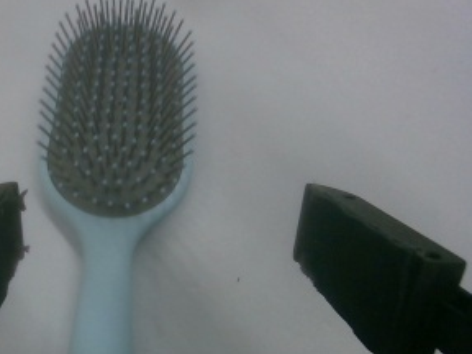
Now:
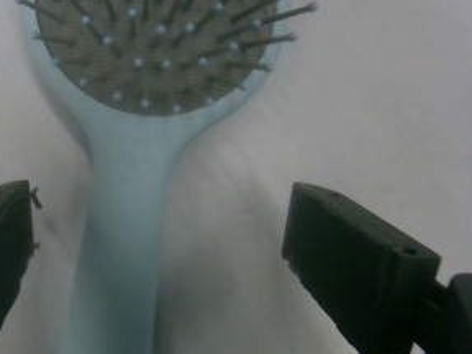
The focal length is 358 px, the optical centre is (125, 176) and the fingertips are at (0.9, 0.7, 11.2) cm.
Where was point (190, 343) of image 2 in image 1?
out of view
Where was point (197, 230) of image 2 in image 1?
[160, 301]
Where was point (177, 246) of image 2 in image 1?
[146, 316]
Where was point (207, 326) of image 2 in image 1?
out of view
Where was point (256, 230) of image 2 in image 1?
[203, 299]
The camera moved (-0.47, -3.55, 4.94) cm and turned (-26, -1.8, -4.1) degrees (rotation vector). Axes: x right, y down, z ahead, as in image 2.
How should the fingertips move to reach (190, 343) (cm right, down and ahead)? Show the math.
In image 1: out of view, so can't triangulate
Depth ~ 12.0 cm
Right of the camera = (x - centre x) * depth / focal length = (190 - 125) * 12.0 / 358 = 2.2 cm
Down from the camera = (y - centre y) * depth / focal length = (343 - 176) * 12.0 / 358 = 5.6 cm
From the fingertips = (right, down, depth) - fingertips = (2.2, 5.6, 12.0) - (0.9, 0.7, 11.2) = (1.3, 4.9, 0.8) cm
Between the fingers? no
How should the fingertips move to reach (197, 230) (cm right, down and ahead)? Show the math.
In image 1: (160, 301)
Lens distortion: small
Without the rotation = (160, 301) rotated by (26, 1.8, 4.1) degrees = (167, 136)
Parallax in y = 136 - 230 = -94 px
Pixels from centre = 136 - 176 = -40 px
Depth = (focal length * move down - pixels from centre * move ahead) / parallax = (358 * (-3.55) - (-40) * 4.94) / (-94) = (-1270.9 - (-197.6)) / (-94) = -1073.3 / (-94) = 11.4 cm
Right of the camera = (x - centre x) * depth / focal length = (197 - 125) * 11.4 / 358 = 2.3 cm
Down from the camera = (y - centre y) * depth / focal length = (230 - 176) * 11.4 / 358 = 1.7 cm
From the fingertips = (right, down, depth) - fingertips = (2.3, 1.7, 11.4) - (0.9, 0.7, 11.2) = (1.4, 1.0, 0.2) cm
Between the fingers? maybe
